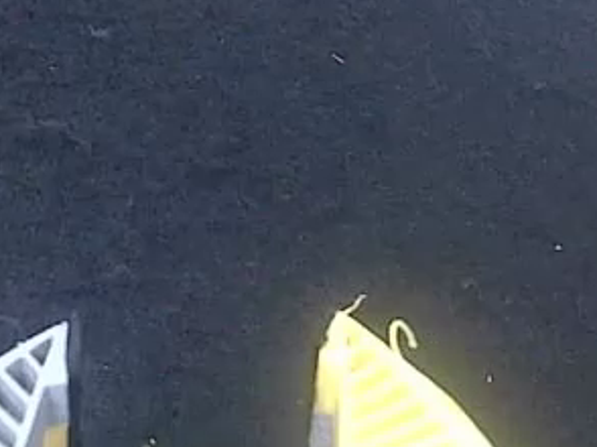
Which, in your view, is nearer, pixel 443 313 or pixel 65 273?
pixel 65 273

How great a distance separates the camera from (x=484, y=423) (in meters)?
0.218

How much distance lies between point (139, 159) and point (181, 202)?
0.60 inches

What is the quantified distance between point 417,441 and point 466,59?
183 mm

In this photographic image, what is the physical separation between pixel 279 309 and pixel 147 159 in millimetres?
49

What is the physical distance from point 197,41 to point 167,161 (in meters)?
0.041

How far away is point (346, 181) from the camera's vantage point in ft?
0.787

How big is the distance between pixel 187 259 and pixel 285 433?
1.78 inches

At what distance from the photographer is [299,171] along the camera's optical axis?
9.31 inches

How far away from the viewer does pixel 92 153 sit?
8.63 inches

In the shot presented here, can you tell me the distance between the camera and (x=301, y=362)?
20.9cm

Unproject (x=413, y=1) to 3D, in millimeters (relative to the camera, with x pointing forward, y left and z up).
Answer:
(282, -34, 66)

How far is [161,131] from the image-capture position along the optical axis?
0.229 m

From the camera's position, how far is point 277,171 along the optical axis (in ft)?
0.768

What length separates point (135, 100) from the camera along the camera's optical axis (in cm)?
23.1

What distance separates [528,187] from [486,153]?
1.4 cm

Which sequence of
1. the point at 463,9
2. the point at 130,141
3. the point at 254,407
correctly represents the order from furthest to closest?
1. the point at 463,9
2. the point at 130,141
3. the point at 254,407

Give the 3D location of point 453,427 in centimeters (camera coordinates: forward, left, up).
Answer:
(11.3, -1.8, -2.4)

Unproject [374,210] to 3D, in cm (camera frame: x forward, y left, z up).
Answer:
(23.8, -1.9, 0.3)

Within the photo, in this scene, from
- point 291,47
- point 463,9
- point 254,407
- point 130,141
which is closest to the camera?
point 254,407

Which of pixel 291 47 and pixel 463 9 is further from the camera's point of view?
pixel 463 9

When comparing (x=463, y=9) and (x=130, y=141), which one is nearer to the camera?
(x=130, y=141)

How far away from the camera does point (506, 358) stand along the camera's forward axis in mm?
228
